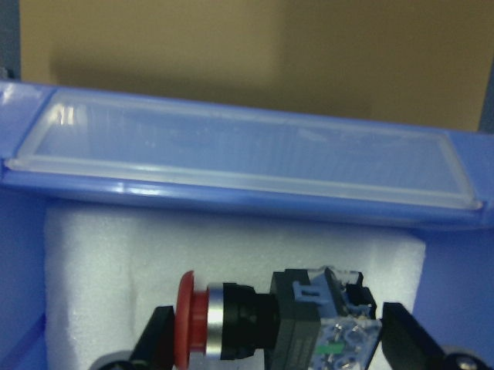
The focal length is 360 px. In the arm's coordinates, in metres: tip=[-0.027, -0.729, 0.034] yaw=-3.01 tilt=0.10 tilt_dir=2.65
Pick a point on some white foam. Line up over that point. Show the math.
White foam: pixel (117, 260)
Going straight down, the gripper lands at: (276, 314)
Offset right in the image ≈ -0.073 m
Offset up in the image ≈ 0.023 m
Image right, in the arm's axes = (cos(yaw), sin(yaw)) = (cos(-3.01), sin(-3.01)) = (-0.991, -0.131)
Image up, in the arm's axes = (-sin(yaw), cos(yaw)) = (0.131, -0.991)
Move = offset right × image right + offset up × image up = -0.073 × (-0.991, -0.131) + 0.023 × (0.131, -0.991) = (0.075, -0.013) m
New position = tip + move = (-0.027, -0.729) + (0.075, -0.013) = (0.048, -0.742) m
Length of the move = √(0.075² + (-0.013)²) = 0.076 m
Already lined up (within 0.02 m)? 0.076 ≥ 0.02, so no
